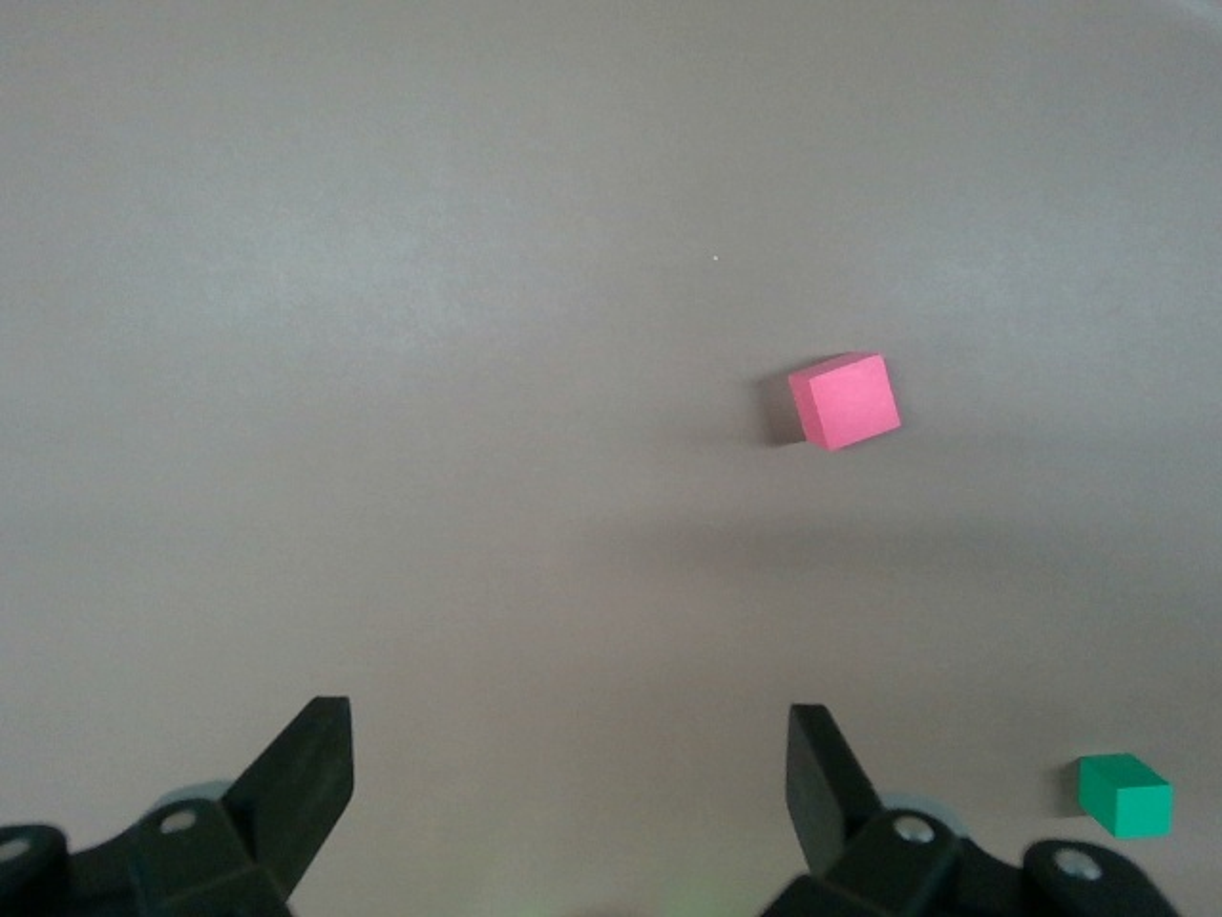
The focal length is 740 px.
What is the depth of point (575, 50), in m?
0.57
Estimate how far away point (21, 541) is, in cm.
62.7
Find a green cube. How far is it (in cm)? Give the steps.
Pixel: (1127, 797)
Edges: (1126, 755), (1126, 837)
Apparent span = 837 - 755 = 82 px
Actual span: about 7.2 cm
Distance = focal length * actual span / apparent span = 740 * 7.2 / 82 = 65.0 cm
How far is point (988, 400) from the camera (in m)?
0.63
